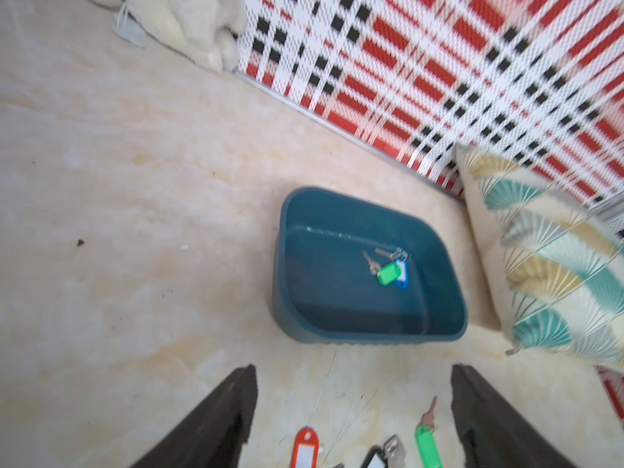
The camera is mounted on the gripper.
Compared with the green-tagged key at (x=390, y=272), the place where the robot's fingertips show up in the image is lower.
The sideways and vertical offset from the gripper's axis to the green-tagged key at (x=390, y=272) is 58 millimetres to the right and 137 millimetres down.
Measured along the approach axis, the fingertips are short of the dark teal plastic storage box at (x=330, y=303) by 183 millimetres.
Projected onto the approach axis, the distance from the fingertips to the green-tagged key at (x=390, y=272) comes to 258 millimetres.
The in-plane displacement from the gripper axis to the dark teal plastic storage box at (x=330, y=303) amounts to 25 millimetres to the left and 127 millimetres down.
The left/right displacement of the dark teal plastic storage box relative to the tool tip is 25 millimetres to the left.
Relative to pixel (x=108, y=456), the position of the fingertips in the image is higher.
